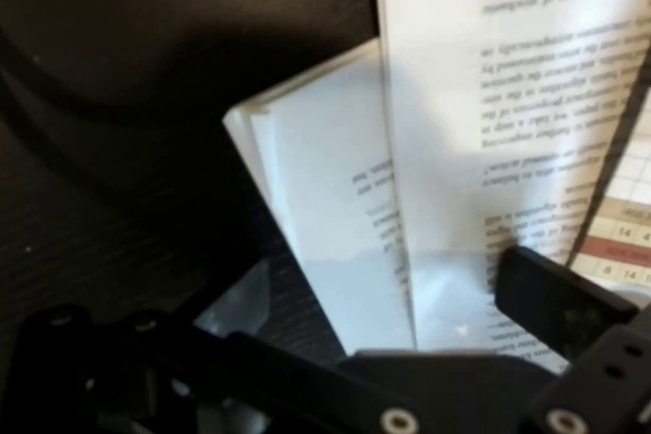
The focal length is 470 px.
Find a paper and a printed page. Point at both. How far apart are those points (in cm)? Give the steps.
Paper: pixel (309, 133), depth ≈ 13.1 cm
Printed page: pixel (517, 44), depth ≈ 12.4 cm
Offset in the image plane ≈ 5.9 cm
Depth offset = 13.1 - 12.4 = 0.7 cm
Total distance = sqrt(offset in the image plane^2 + depth offset^2) = sqrt(5.9^2 + 0.7^2) = 5.9 cm
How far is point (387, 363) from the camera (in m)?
0.094
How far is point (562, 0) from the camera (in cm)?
12.0
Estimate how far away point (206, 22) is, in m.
0.121
